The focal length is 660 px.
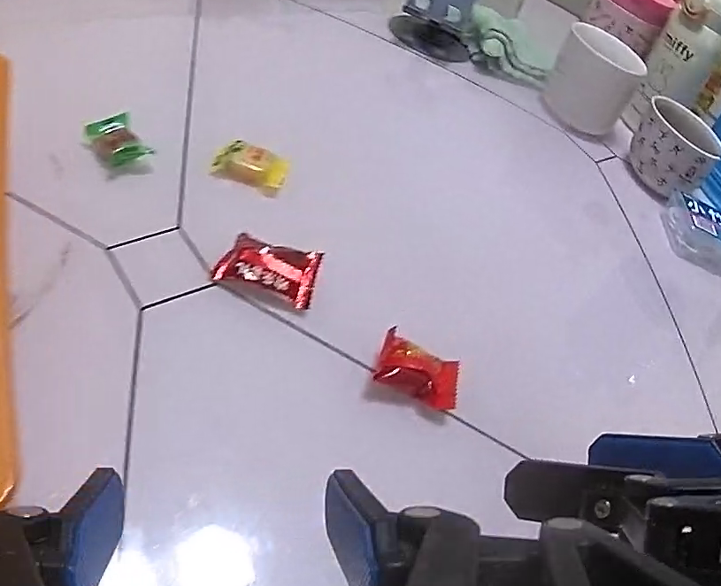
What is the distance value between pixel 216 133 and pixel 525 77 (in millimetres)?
351

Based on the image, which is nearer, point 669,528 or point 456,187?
point 669,528

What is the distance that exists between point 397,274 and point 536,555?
309mm

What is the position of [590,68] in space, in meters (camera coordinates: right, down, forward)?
(0.218, -0.203, 0.557)

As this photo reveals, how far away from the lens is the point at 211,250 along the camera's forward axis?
0.36 m

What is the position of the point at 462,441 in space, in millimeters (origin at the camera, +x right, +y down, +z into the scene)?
(54, 76, 335)

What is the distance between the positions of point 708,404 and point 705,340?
6.6cm

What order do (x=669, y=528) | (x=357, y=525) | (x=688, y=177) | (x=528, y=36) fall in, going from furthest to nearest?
(x=528, y=36), (x=688, y=177), (x=669, y=528), (x=357, y=525)

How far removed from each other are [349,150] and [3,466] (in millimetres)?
340

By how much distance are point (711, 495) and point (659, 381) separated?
0.29m

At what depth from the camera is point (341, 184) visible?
435 millimetres

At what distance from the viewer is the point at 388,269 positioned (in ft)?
1.30

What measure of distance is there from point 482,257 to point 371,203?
82 millimetres

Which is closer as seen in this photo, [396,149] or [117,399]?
[117,399]

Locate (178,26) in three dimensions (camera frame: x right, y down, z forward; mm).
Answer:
(-147, -229, 514)

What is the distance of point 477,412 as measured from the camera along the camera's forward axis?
0.35m

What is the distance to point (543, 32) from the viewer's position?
77.7cm

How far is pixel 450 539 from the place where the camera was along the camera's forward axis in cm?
9.6

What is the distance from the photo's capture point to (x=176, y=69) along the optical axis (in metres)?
0.47

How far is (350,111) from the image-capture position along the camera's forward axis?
50.0 cm

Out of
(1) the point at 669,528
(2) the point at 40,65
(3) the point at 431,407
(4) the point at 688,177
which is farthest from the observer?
(4) the point at 688,177

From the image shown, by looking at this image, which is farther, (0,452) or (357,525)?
(0,452)

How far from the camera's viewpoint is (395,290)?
38.9cm
